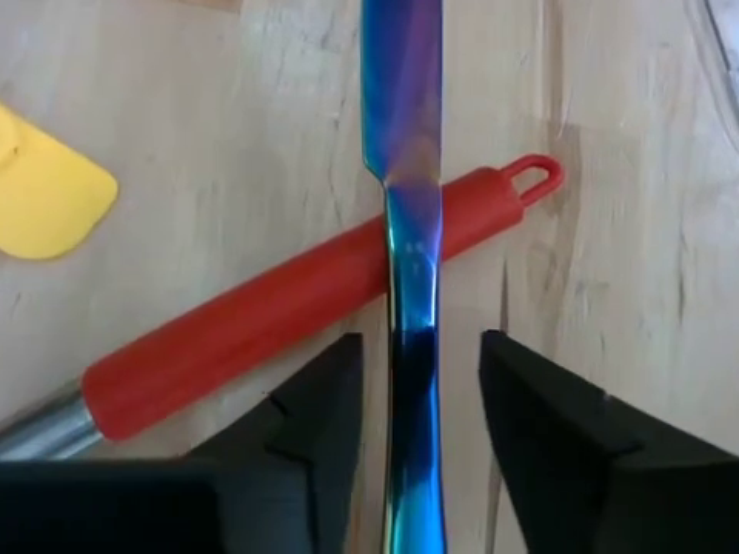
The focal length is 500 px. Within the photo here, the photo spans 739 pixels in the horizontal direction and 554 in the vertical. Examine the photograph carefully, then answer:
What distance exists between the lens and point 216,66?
0.143 metres

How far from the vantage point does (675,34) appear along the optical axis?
0.164 metres

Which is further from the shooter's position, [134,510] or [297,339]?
[297,339]

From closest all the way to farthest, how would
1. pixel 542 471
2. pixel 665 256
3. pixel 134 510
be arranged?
1. pixel 134 510
2. pixel 542 471
3. pixel 665 256

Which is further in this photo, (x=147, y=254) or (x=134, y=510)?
(x=147, y=254)

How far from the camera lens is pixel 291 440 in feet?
0.207

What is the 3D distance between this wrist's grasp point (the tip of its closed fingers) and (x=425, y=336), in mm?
8

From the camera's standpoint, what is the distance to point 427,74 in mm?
137

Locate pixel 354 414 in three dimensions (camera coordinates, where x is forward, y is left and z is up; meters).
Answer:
(0.092, 0.003, -0.025)

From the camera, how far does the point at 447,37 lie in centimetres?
15.3

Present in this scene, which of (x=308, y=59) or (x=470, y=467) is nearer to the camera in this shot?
(x=470, y=467)

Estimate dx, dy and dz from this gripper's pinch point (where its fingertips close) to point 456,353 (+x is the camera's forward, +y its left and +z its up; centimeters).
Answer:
(2.2, -0.9, -0.2)

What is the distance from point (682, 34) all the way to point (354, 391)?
6.55 inches

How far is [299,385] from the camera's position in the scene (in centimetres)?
8.0

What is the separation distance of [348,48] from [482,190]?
0.061 metres

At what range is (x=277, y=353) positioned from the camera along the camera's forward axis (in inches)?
4.84

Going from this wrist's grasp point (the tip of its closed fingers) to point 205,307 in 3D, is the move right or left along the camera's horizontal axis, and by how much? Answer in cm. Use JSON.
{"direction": "left", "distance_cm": 5.2}

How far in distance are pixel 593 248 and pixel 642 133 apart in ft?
0.145

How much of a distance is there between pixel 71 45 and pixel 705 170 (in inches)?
7.50

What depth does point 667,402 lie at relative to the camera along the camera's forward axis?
0.131 metres

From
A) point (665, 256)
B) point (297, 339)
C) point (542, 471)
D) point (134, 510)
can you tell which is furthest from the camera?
point (665, 256)

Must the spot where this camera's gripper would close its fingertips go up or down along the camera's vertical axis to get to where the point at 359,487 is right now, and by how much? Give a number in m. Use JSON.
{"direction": "down", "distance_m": 0.032}

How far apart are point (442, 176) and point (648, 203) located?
64 millimetres

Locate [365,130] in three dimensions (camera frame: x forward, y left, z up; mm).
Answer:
(138, 1, 40)

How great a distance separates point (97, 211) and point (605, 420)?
0.408 ft

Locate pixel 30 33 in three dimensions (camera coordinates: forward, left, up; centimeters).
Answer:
(13.9, 9.3, 6.7)

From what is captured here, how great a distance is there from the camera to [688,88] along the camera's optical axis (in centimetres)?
15.9
